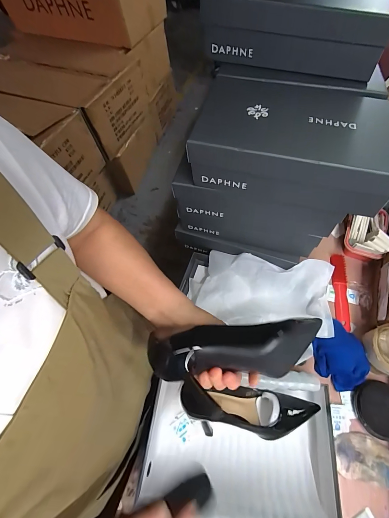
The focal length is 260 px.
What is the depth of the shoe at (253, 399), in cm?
47.5
